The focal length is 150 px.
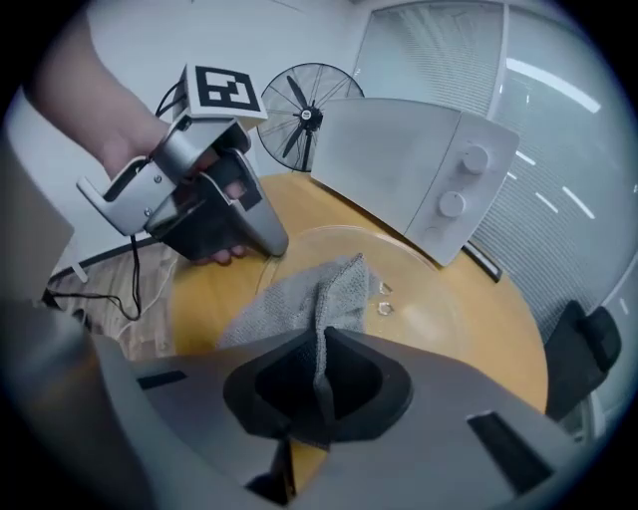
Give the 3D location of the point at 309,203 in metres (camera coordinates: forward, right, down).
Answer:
(0.331, -0.024, -0.117)

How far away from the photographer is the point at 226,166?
100 millimetres

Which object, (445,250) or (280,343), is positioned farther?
(445,250)

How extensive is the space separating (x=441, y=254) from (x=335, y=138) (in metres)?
0.368

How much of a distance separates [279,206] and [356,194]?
179 mm

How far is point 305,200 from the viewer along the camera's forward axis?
34.0cm

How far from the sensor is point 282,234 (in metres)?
0.148

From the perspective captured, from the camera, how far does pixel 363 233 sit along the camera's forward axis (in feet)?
0.786

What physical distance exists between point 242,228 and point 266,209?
0.028 meters

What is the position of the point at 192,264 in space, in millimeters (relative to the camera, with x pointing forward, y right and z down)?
(148, -152, 11)

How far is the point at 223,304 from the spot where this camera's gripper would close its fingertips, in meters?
0.086

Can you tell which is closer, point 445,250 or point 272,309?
point 272,309

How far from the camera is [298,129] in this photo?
0.850m

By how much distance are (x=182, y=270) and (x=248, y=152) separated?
1.321 metres

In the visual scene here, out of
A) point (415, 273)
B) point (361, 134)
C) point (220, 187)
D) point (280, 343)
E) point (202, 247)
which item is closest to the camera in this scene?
point (280, 343)

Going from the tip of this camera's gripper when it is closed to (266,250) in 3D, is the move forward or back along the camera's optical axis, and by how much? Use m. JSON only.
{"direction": "forward", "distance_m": 0.043}

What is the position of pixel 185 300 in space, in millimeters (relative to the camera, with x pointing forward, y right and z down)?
(116, -132, 45)

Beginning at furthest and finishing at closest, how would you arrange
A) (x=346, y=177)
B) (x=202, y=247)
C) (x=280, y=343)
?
(x=346, y=177) → (x=202, y=247) → (x=280, y=343)

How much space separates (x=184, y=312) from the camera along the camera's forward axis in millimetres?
108

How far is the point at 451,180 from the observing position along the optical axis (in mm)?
173

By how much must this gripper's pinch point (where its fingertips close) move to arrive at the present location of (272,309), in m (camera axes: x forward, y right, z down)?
(0.014, -0.033, -0.007)

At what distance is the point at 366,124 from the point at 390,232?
0.807 feet

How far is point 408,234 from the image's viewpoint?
0.259m

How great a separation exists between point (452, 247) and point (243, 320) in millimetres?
297

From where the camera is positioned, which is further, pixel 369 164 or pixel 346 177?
pixel 346 177

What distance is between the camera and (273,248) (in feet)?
0.484

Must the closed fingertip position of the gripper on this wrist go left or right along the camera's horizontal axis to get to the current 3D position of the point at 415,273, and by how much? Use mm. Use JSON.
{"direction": "right", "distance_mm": 145}
